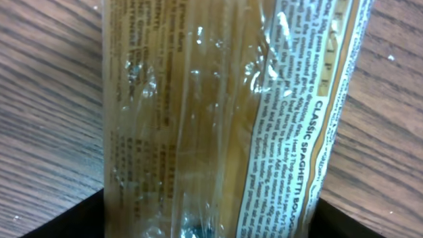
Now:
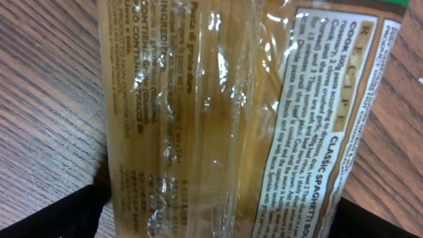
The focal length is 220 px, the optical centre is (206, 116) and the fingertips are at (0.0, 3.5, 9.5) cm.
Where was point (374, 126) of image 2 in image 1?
[363, 112]
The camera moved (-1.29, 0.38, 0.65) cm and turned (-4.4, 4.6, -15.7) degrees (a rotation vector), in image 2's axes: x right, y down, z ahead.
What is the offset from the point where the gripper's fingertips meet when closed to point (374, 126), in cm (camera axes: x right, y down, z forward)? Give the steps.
In image 1: (363, 112)
Lens distortion: small
Without the rotation = (363, 112) rotated by (4.4, -4.6, 15.7) degrees = (335, 134)
Disparity in x = 335 - 374 = -39 px
Pixels from centre = 335 - 206 = 129 px
Depth = (focal length * move right - pixels from centre * move ahead) / disparity = (220 * (-1.29) - 129 * 0.65) / (-39) = (-283.8 - 83.85) / (-39) = -367.65 / (-39) = 9.4 cm
Right of the camera = (x - centre x) * depth / focal length = (374 - 206) * 9.4 / 220 = 7.2 cm
Down from the camera = (y - centre y) * depth / focal length = (126 - 116) * 9.4 / 220 = 0.4 cm
Offset = (right, down, depth) - fingertips = (7.2, 0.4, 9.4) - (0.0, 3.5, 9.5) = (7.2, -3.1, -0.1) cm
If I closed now, would that point be between the fingertips? no
